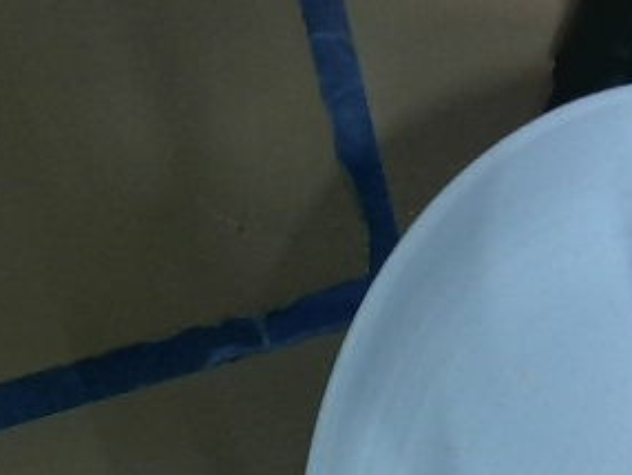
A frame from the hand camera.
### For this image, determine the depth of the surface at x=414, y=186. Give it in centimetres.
24.6 centimetres

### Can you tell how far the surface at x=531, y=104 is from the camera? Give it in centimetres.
25.3 centimetres

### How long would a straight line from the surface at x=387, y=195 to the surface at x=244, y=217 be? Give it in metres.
0.034 metres

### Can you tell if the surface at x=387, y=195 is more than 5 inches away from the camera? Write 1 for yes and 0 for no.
1

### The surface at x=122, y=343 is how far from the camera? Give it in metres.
0.230 metres

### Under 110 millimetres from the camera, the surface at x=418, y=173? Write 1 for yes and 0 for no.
0

